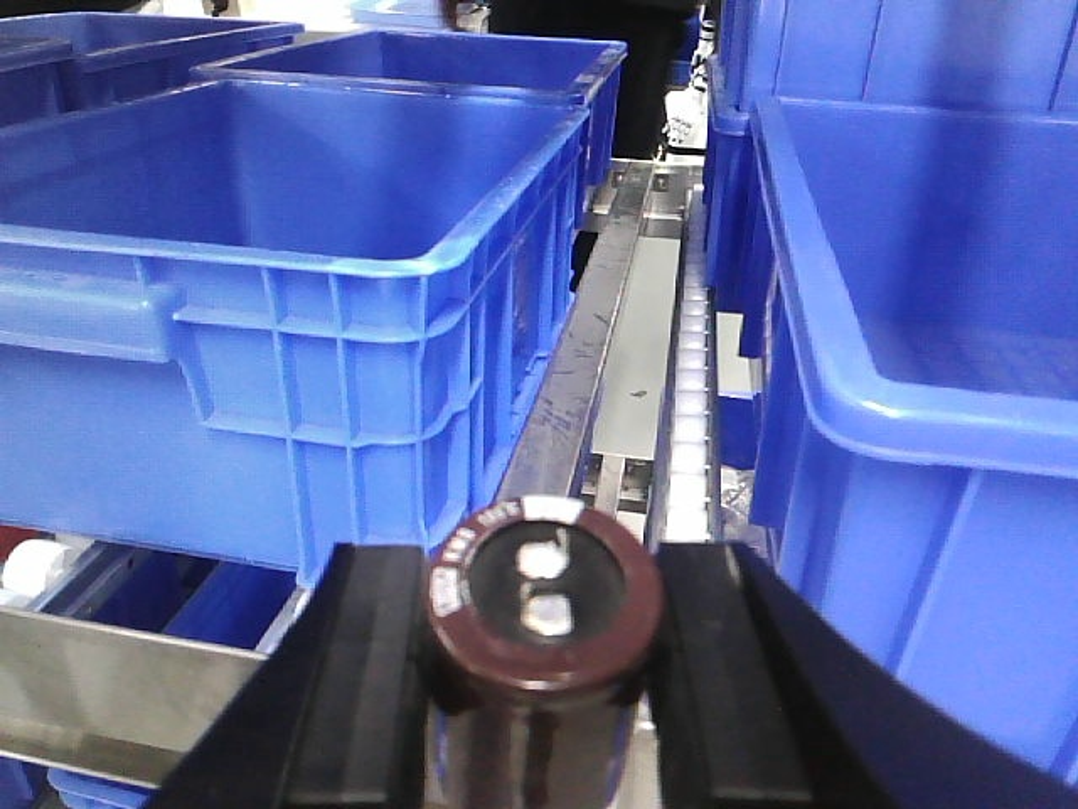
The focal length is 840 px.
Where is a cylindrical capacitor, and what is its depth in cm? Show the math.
Position in the image: (544, 605)
Opposite edges: (438, 653), (647, 653)
Span in the image = 647 - 438 = 209 px
Physical span: about 2.3 cm
Depth = focal length * physical span / span in the image = 840 * 2.3 / 209 = 9.2 cm
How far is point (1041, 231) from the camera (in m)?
0.636
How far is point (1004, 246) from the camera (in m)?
0.646
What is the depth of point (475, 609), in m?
0.096
